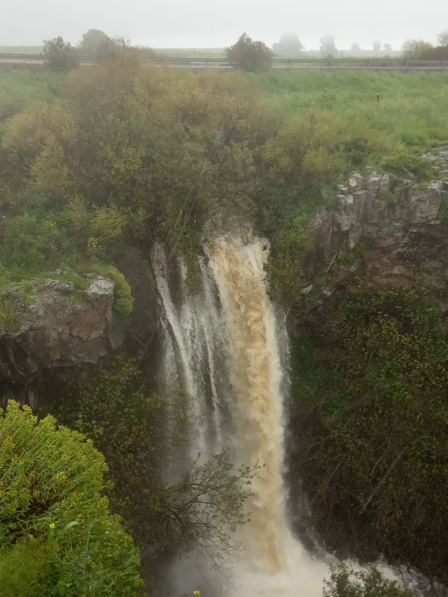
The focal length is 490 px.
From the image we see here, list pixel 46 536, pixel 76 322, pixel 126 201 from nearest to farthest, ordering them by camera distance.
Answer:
1. pixel 46 536
2. pixel 76 322
3. pixel 126 201

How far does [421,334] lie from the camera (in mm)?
14937

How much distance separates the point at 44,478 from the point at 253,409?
845cm

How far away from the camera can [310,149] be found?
54.4 feet

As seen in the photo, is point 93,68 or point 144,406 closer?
point 144,406

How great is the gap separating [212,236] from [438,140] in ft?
31.8

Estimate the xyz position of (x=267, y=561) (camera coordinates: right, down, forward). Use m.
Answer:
(1.24, 7.51, 13.52)

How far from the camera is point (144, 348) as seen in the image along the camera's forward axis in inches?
549

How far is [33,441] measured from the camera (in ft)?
23.0

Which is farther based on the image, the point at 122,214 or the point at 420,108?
the point at 420,108

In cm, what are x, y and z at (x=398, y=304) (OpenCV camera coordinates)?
(561, 21, 1560)

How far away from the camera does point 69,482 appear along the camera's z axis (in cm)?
676

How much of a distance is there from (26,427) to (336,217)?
37.8ft

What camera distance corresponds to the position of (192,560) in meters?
13.3

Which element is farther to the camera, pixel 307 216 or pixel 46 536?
pixel 307 216

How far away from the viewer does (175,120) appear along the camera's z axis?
52.5 feet

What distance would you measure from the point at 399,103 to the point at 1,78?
16759mm

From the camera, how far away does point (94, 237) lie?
46.0ft

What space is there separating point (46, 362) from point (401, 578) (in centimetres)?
1141

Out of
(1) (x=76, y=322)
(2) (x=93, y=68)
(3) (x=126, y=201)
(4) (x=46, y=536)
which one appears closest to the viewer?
(4) (x=46, y=536)

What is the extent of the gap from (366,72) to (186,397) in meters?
20.5

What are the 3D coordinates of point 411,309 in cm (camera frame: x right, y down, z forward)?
(593, 38, 1540)

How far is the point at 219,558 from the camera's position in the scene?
1336cm
